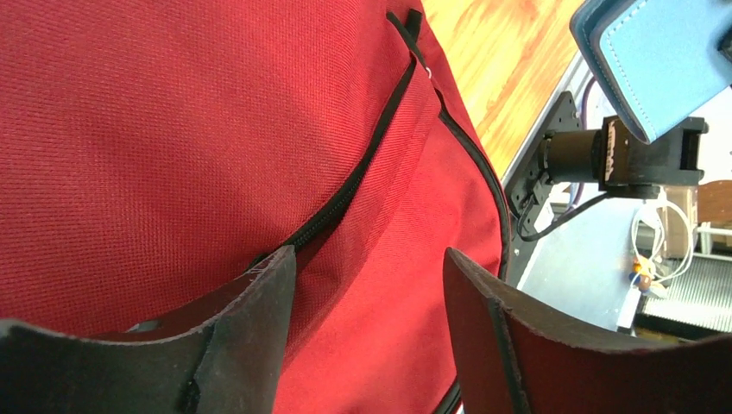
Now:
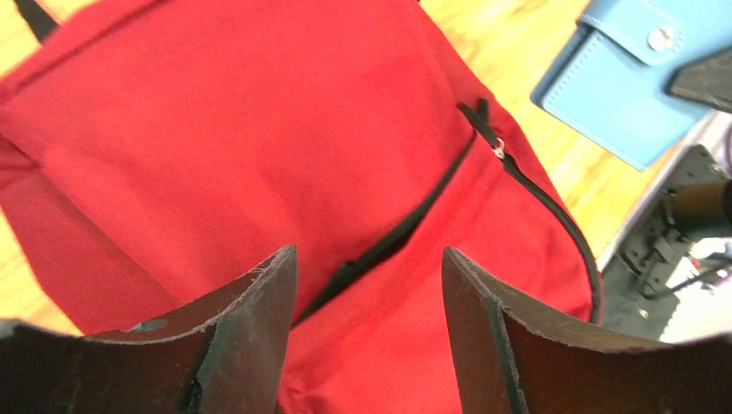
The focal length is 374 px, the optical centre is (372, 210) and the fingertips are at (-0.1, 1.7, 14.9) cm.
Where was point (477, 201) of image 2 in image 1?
[413, 153]
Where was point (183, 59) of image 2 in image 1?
out of view
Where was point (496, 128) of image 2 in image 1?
[423, 53]
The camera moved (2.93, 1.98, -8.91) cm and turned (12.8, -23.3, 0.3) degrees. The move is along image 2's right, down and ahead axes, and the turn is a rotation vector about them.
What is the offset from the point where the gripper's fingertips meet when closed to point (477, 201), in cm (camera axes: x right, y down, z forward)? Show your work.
In image 1: (413, 153)
Lens distortion: small
With the camera's turn undone = (413, 153) rotated by (-12.8, 23.3, -0.3) degrees = (583, 236)
Disparity in x = 583 - 477 = 106 px
Pixels from centre = 583 - 372 = 211 px
Depth = (focal length * move right - pixels from centre * move ahead) / disparity = (374 * 2.93 - 211 * (-8.91)) / 106 = (1095.82 - (-1880.01)) / 106 = 2975.83 / 106 = 28.1 cm
Right of the camera = (x - centre x) * depth / focal length = (477 - 372) * 28.1 / 374 = 7.9 cm
Down from the camera = (y - centre y) * depth / focal length = (201 - 210) * 28.1 / 374 = -0.7 cm
Offset = (right, down, depth) - fingertips = (7.9, -0.7, 28.1) - (-0.1, 1.7, 14.9) = (8.0, -2.4, 13.2) cm
Would closing now pinch that exact spot? no
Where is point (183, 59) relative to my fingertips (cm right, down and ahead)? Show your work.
In image 1: out of view, so can't triangulate
Depth ~ 20.1 cm
Right of the camera ~ -10.3 cm
Down from the camera ~ -8.3 cm
Offset = (right, down, depth) - fingertips = (-10.3, -8.3, 20.1) - (-0.1, 1.7, 14.9) = (-10.2, -10.0, 5.2) cm
Would closing now pinch that exact spot? no
